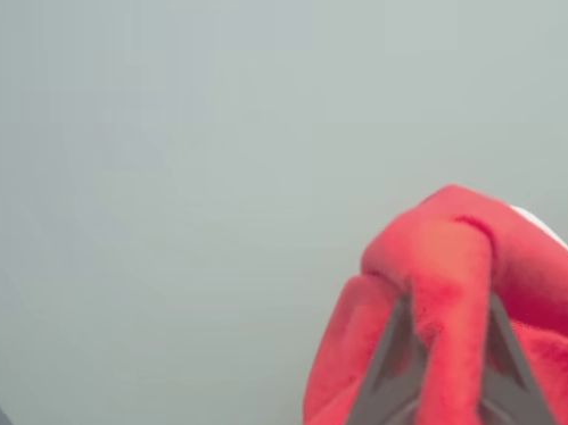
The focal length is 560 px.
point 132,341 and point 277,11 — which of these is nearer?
point 277,11

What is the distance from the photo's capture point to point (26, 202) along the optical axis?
632 mm

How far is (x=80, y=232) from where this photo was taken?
0.64 m

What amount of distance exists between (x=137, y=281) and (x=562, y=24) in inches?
19.52

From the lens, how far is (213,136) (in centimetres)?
57.3

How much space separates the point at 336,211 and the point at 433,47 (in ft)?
0.61

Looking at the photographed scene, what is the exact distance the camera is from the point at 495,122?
51.7 centimetres

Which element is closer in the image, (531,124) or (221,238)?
(531,124)

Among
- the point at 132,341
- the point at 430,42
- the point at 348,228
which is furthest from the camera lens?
the point at 132,341

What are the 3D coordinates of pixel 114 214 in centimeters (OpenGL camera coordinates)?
(-15.9, -0.4, -62.1)

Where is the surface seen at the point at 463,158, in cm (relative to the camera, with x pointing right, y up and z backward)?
(17.3, 5.5, -53.6)

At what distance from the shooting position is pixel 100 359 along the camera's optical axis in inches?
27.40

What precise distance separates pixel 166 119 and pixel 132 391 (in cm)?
33.0

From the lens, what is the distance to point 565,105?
499 millimetres

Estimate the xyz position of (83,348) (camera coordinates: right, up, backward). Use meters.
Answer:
(-0.214, -0.153, -0.693)

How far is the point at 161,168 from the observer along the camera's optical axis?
595 mm

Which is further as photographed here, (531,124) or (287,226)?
(287,226)

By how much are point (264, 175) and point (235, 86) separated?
85 millimetres

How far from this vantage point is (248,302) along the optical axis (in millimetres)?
638

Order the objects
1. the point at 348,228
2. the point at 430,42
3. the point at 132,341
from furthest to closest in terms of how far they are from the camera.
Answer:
the point at 132,341 > the point at 348,228 > the point at 430,42

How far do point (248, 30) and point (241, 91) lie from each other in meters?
0.05

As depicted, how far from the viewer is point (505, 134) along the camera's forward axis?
1.707 feet

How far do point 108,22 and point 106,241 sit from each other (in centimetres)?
21.1
